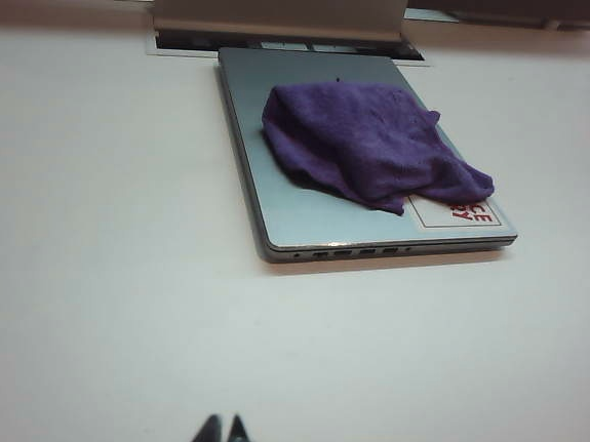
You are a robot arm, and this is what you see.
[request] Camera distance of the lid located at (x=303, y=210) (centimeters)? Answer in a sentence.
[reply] From the lens, the lid located at (x=303, y=210) is about 39.5 centimeters away.
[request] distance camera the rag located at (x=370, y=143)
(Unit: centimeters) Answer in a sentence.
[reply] From where the picture was taken, the rag located at (x=370, y=143) is about 41.2 centimeters away.
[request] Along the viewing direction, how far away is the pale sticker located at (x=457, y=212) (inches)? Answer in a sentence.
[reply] Seen from the camera, the pale sticker located at (x=457, y=212) lies at a depth of 16.7 inches.
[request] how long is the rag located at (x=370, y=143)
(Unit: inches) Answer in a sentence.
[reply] At its longest, the rag located at (x=370, y=143) measures roughly 8.8 inches.
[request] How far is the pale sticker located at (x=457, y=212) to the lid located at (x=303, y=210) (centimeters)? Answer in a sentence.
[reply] The pale sticker located at (x=457, y=212) and the lid located at (x=303, y=210) are 14.4 centimeters apart.
